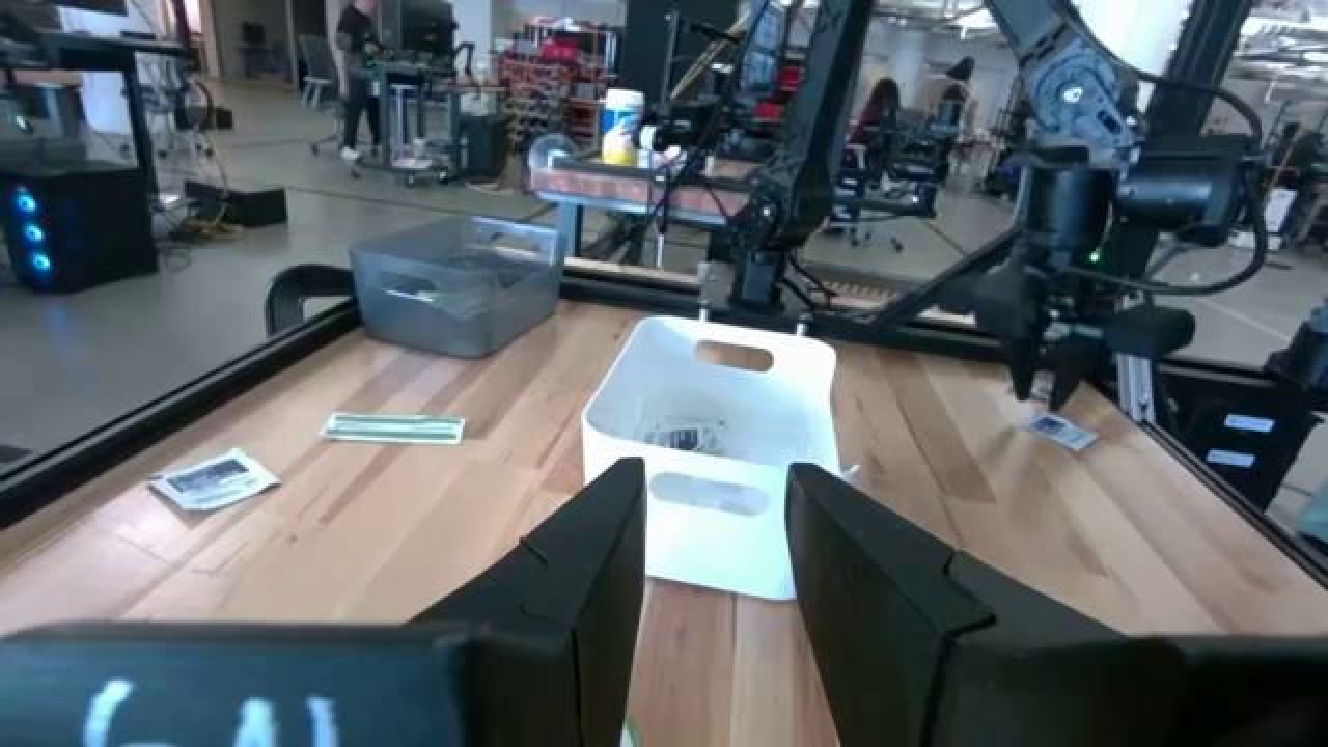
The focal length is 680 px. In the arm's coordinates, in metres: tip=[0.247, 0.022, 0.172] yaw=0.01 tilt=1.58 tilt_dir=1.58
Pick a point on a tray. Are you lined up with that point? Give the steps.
Tray: pixel (706, 424)
Going straight down, the gripper lands: below the image
Error right in the image ≈ 0.035 m
Error up in the image ≈ 0.368 m
Image right, in the arm's axes = (cos(yaw), sin(yaw)) = (cos(0.01), sin(0.01)) = (1.000, 0.010)
Image up, in the arm's axes = (-sin(yaw), cos(yaw)) = (-0.010, 1.000)
Move = error right · image right + error up · image up = 0.035 · (1.000, 0.010) + 0.368 · (-0.010, 1.000) = (0.031, 0.368) m
Goal = tip + move = (0.247, 0.022) + (0.031, 0.368) = (0.278, 0.390) m
Distance to move = √(0.031² + 0.368²) = 0.369 m
Lined up (within 0.02 m)? 0.369 ≥ 0.02, so no
